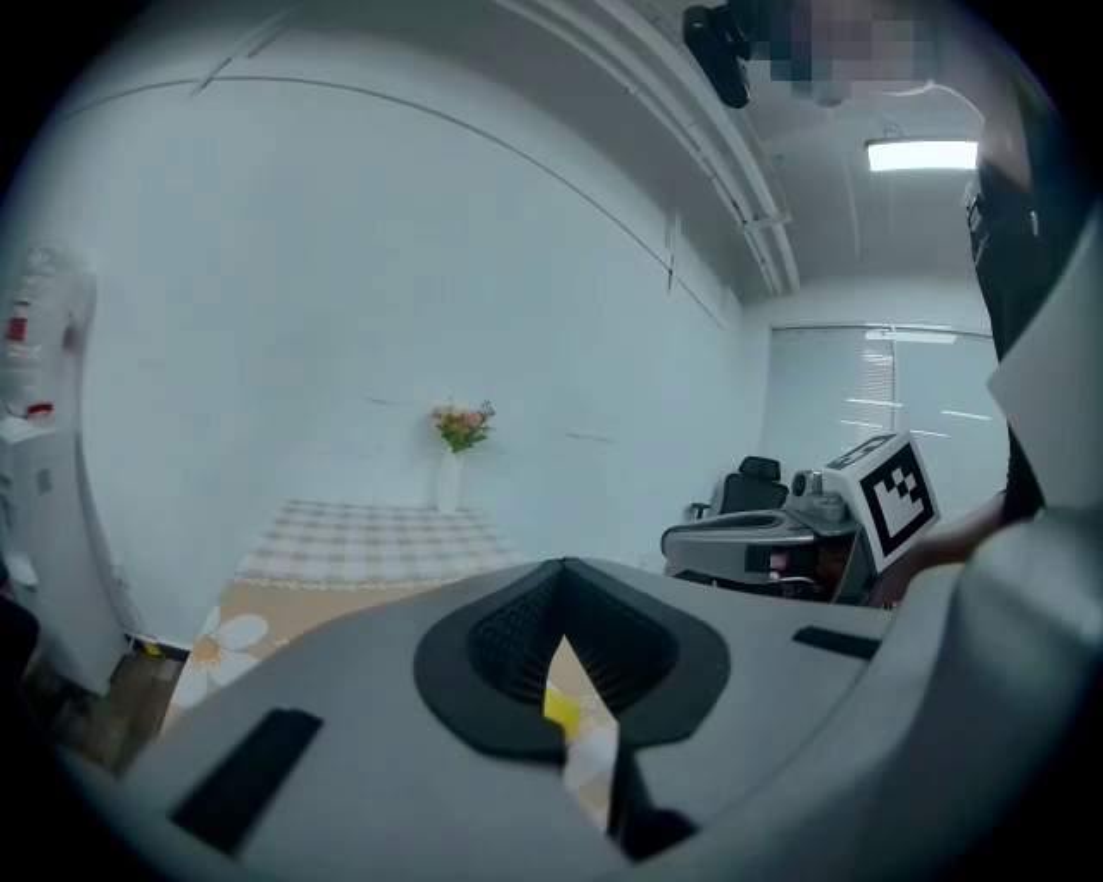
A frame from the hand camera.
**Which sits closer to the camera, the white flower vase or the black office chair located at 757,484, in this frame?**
white flower vase

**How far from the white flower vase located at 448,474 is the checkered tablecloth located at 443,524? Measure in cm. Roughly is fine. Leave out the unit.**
15

